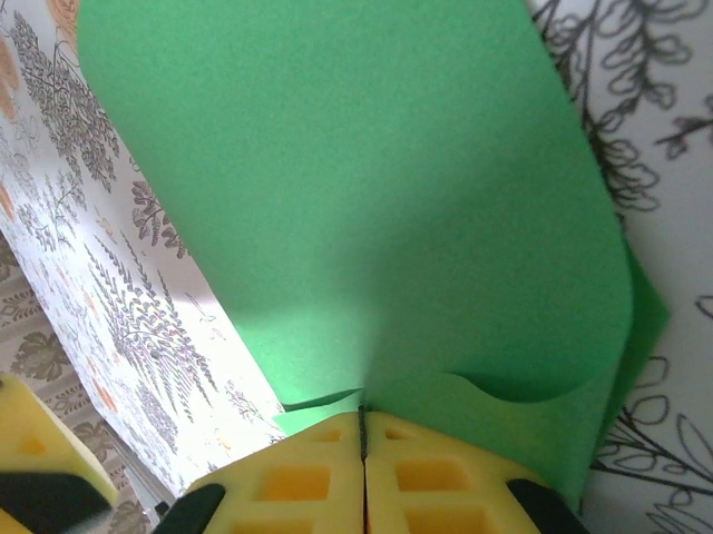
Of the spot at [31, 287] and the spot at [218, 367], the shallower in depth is the spot at [218, 367].
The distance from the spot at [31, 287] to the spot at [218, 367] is 54.1 centimeters.
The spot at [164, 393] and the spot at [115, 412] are 25.6 centimeters apart.
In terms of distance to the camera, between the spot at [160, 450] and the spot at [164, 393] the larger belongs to the spot at [160, 450].
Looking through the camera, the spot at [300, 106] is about 6.9 centimeters away.
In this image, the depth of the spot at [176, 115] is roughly 9.7 centimeters.
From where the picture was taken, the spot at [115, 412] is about 42.9 centimeters away.
